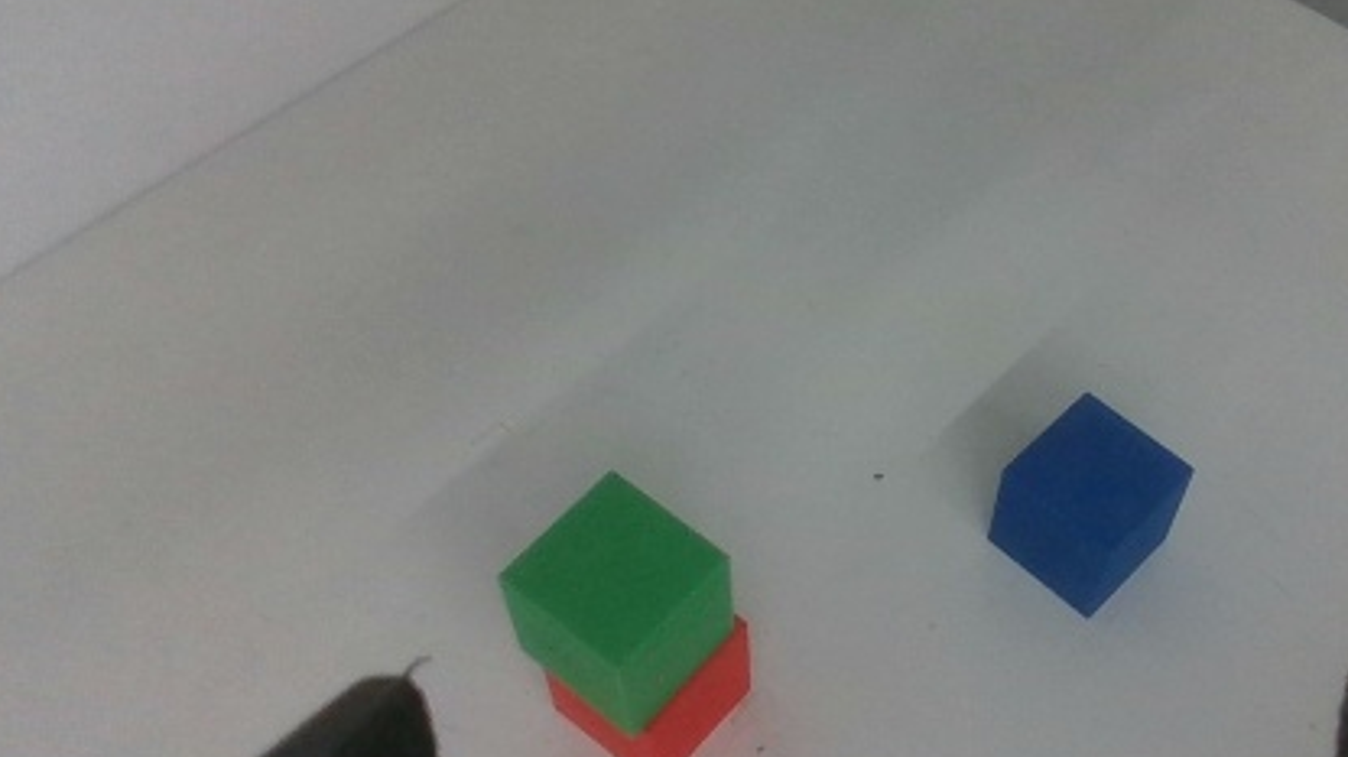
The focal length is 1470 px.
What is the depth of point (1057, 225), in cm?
66.4
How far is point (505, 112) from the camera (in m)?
0.708
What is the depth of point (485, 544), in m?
0.567
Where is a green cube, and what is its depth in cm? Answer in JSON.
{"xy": [618, 586], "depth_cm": 44.1}
